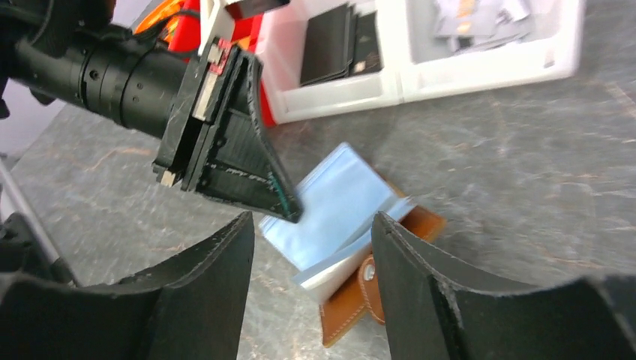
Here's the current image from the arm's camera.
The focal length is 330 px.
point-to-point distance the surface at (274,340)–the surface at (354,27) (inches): 12.8
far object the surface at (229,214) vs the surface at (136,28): surface at (136,28)
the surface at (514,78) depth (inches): 9.3
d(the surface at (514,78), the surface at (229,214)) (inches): 10.8
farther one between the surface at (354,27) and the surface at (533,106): surface at (354,27)
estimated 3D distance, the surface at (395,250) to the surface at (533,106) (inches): 8.9
